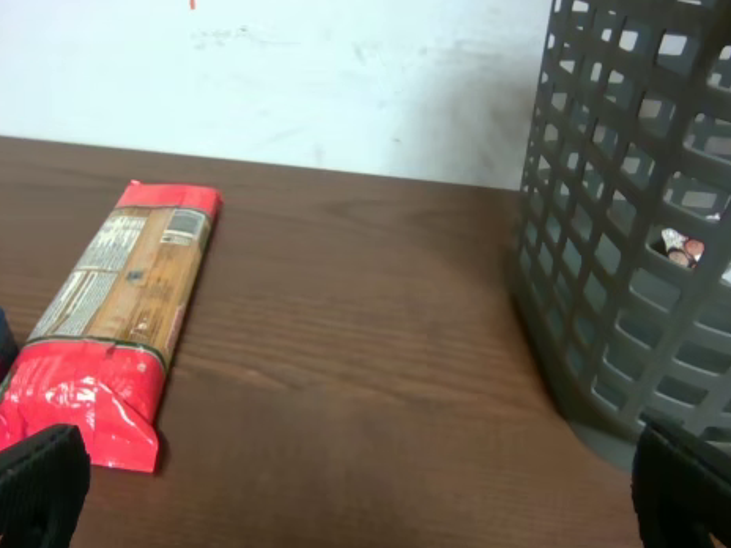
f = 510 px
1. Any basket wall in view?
yep
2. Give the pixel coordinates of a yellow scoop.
No yellow scoop in view, so I can't say.
